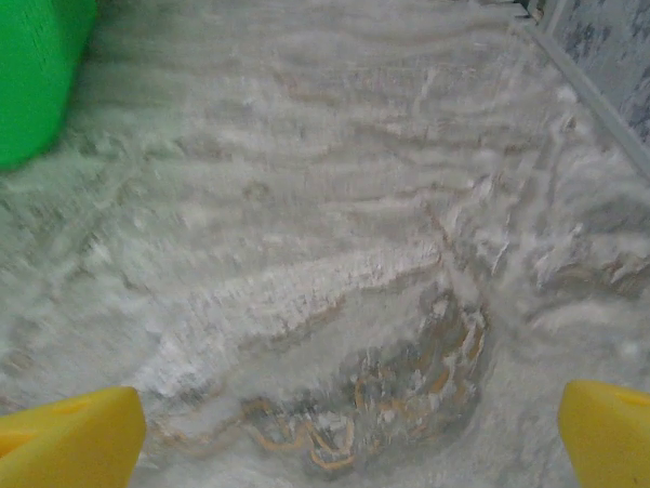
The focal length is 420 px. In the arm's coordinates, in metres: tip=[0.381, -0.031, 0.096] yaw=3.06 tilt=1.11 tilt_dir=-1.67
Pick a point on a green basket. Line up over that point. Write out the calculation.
Green basket: pixel (32, 66)
Spot straight below the gripper: (347, 475)
Error right in the image ≈ -0.169 m
Error up in the image ≈ 0.188 m
Image right, in the arm's axes = (cos(yaw), sin(yaw)) = (cos(3.06), sin(3.06)) = (-0.997, 0.082)
Image up, in the arm's axes = (-sin(yaw), cos(yaw)) = (-0.082, -0.997)
Move = error right × image right + error up × image up = -0.169 × (-0.997, 0.082) + 0.188 × (-0.082, -0.997) = (0.153, -0.201) m
Goal = tip + move = (0.381, -0.031) + (0.153, -0.201) = (0.534, -0.232) m
Distance to move = √(0.153² + (-0.201)²) = 0.253 m
Lined up already (within 0.02 m)? 0.253 ≥ 0.02, so no
